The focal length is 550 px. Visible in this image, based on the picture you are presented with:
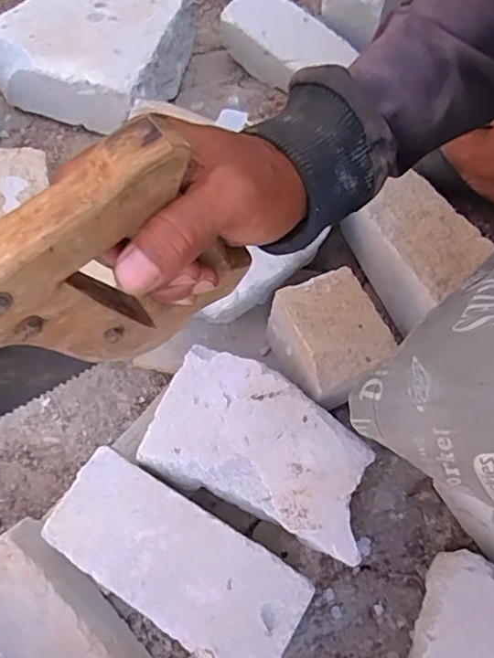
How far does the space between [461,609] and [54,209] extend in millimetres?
381

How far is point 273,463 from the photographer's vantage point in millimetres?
432

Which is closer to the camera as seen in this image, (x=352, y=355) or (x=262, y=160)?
(x=262, y=160)

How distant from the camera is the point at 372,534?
1.580 feet

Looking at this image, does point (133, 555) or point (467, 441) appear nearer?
point (467, 441)

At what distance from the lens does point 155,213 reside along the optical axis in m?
0.22

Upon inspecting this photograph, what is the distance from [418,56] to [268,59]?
0.44m

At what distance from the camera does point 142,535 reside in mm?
409

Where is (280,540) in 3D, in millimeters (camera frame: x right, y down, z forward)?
(29, 186, 481)

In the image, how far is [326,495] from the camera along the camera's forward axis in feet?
1.39

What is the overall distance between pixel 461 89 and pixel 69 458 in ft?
1.40

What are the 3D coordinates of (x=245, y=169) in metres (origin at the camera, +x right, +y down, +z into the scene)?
(-0.001, -0.066, 0.228)

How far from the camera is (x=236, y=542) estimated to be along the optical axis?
411mm

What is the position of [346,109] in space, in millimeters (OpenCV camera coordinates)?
(47, -104, 262)

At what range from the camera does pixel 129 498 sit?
0.42 m

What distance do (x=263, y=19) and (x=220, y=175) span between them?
1.767 feet

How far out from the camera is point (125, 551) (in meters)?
0.40

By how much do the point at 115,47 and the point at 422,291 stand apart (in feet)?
1.44

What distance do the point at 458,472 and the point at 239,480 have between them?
204mm

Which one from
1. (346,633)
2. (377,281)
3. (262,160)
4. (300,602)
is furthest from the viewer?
(377,281)

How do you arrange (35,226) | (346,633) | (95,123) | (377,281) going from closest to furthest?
(35,226), (346,633), (377,281), (95,123)

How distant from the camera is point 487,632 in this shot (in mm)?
386
